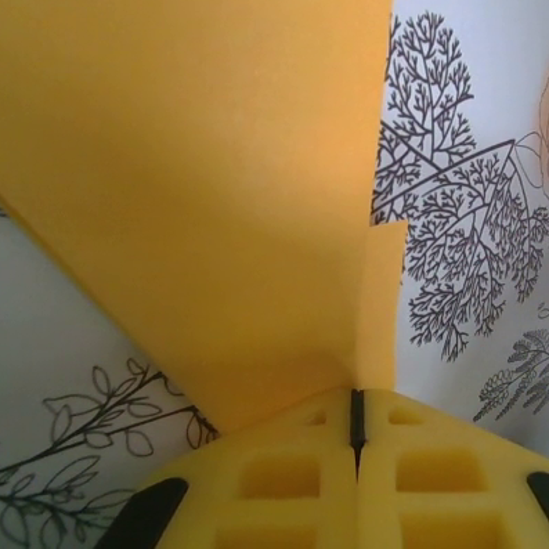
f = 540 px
How far left or right should I steer the arm to line up with the orange-yellow paper near 174,121? Give it in millimetres. -> 22 mm to the left to line up with the orange-yellow paper near 174,121.
Looking at this wrist-camera photo, should the end effector go up or down to be pointed right at the orange-yellow paper near 174,121? -> Up, as the camera sees it.
